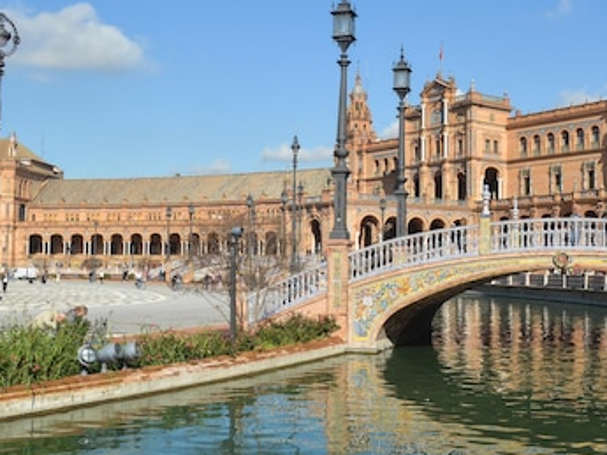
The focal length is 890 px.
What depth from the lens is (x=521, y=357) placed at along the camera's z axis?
78.2 ft

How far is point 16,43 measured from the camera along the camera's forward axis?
18309 mm

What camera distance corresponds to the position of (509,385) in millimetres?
18911

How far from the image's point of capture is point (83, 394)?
15.4 meters

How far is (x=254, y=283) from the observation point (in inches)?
1011

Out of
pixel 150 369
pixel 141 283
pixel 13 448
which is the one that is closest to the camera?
pixel 13 448

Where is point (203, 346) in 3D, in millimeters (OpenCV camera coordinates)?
(-2018, 2430, 18557)

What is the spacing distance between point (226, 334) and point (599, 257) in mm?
9261

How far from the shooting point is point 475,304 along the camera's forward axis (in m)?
47.0

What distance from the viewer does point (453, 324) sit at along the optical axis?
34.8 meters

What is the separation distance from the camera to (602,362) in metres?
22.8

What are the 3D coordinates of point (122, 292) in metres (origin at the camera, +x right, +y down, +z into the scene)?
(-9.46, 3.41, 48.30)

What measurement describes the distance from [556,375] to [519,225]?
4.10 m

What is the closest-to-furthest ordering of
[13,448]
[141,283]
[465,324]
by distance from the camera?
[13,448]
[465,324]
[141,283]

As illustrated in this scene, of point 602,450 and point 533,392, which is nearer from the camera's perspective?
point 602,450

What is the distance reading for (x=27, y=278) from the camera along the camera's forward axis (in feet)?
235

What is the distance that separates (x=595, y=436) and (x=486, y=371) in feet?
24.5

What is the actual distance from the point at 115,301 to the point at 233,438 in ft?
84.7

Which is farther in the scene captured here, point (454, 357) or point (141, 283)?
point (141, 283)

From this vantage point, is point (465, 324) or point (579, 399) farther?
point (465, 324)

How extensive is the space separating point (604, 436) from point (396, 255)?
10.1m

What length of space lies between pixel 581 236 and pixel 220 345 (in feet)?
31.1

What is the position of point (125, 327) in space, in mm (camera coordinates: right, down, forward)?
(-4686, 2658, 24426)
